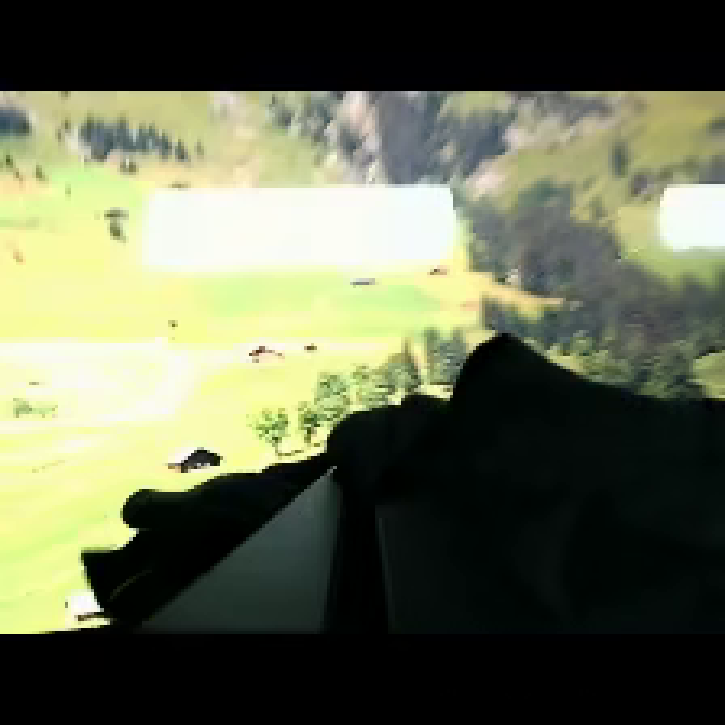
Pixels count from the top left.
How far does pixel (328, 267) lie from the point of view of this shot? A rough figure will do.
=> Approx. 56 cm
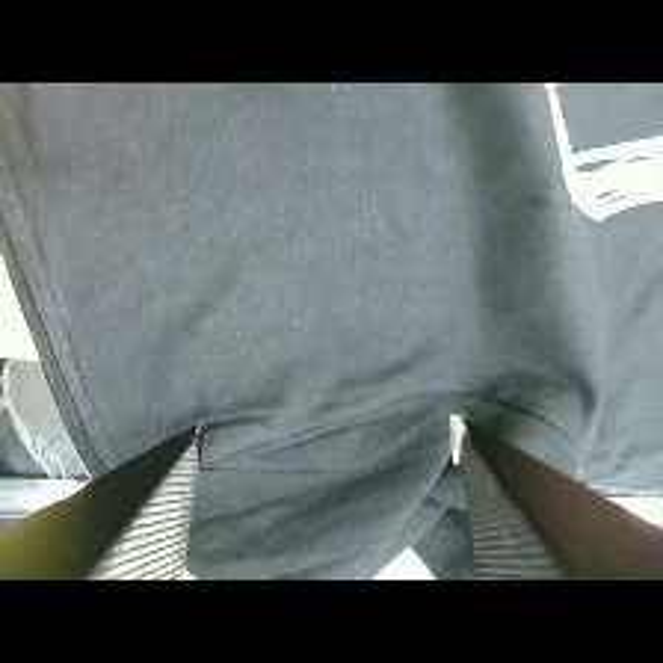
How far does pixel (463, 330) lie from the point of view of this shot? A rough figure will do.
=> Approx. 28 cm
